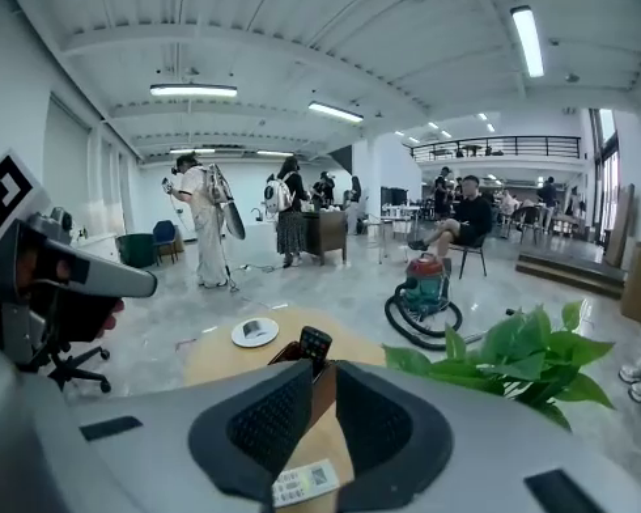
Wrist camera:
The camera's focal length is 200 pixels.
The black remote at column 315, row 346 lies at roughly twenty-nine centimetres from the camera.
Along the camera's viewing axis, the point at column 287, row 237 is two hundred seventy-nine centimetres out.
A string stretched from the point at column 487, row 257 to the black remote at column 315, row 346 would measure three hundred ninety-two centimetres.
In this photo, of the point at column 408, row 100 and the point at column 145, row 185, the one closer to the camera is the point at column 408, row 100.
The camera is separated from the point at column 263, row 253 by three hundred sixty-four centimetres.
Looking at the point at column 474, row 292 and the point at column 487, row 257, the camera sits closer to the point at column 474, row 292.
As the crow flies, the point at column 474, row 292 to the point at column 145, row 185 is six hundred ninety-five centimetres.
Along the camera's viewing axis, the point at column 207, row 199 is one hundred ninety-five centimetres out.
